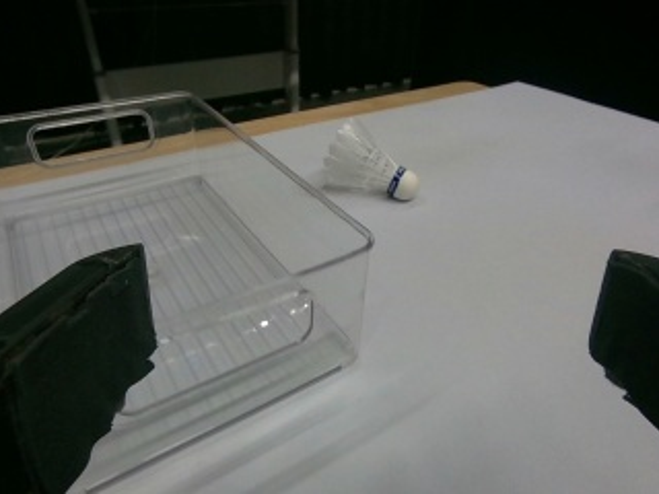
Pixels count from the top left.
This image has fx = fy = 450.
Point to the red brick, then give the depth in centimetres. I can't answer that: there isn't a red brick in the photo.
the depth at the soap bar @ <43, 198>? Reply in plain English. I'd need a view that shows the soap bar, and this one doesn't.
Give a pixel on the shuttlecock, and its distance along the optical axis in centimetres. <367, 169>, 37.3cm
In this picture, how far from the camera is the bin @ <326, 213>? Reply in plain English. The picture puts the bin @ <326, 213> at a depth of 22.4cm.
